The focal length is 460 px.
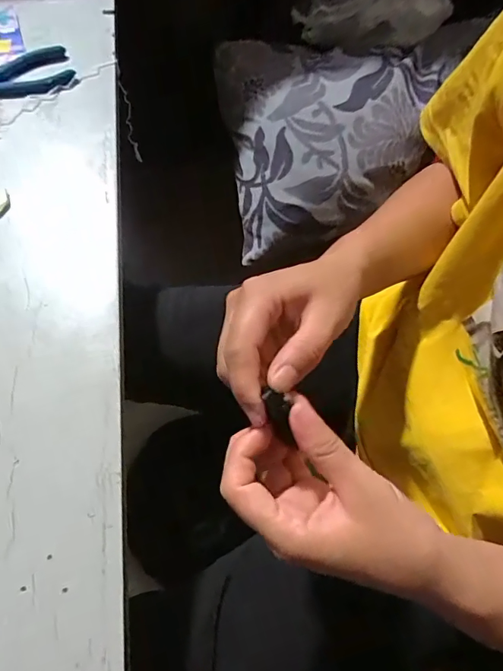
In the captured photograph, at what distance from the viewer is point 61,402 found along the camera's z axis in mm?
333

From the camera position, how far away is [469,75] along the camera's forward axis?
33.6cm

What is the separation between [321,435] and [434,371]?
0.169 metres

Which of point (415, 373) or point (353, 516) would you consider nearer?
point (353, 516)

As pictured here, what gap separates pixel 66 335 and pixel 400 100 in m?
0.520

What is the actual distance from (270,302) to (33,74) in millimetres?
393

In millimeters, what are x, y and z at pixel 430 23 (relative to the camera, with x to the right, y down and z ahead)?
(242, -422, 633)

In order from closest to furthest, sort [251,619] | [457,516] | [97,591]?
[97,591], [457,516], [251,619]

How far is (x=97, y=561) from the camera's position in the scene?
0.294m

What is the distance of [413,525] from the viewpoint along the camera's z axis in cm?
22.8

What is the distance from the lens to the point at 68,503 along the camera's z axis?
12.12 inches

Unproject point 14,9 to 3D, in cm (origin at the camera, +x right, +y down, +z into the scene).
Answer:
(-26.5, -36.2, 49.7)

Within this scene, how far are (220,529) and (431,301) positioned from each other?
0.505 metres

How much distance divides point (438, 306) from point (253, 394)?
0.193 m

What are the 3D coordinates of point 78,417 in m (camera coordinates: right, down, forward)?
(-0.128, 0.060, 0.330)

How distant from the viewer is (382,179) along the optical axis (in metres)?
0.612

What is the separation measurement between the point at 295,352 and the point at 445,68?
583 millimetres

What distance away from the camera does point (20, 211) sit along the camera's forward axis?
40.0 cm

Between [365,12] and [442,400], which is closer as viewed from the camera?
[442,400]

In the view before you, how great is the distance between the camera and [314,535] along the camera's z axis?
222 millimetres

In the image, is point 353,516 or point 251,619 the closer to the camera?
point 353,516

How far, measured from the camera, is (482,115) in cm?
28.9

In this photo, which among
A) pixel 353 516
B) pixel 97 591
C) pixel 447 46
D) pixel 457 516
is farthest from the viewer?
pixel 447 46
